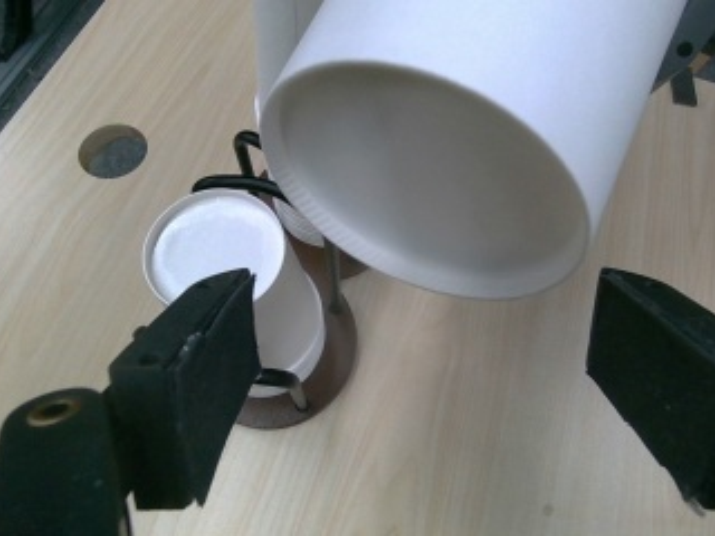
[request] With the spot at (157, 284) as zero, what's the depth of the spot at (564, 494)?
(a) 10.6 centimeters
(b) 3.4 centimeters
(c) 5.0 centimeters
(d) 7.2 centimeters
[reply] a
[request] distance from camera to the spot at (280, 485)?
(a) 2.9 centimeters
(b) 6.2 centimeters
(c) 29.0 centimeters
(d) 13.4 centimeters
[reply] c
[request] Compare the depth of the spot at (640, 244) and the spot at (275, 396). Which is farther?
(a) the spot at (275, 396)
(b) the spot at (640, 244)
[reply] b
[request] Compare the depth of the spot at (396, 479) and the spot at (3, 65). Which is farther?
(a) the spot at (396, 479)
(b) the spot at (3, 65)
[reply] b
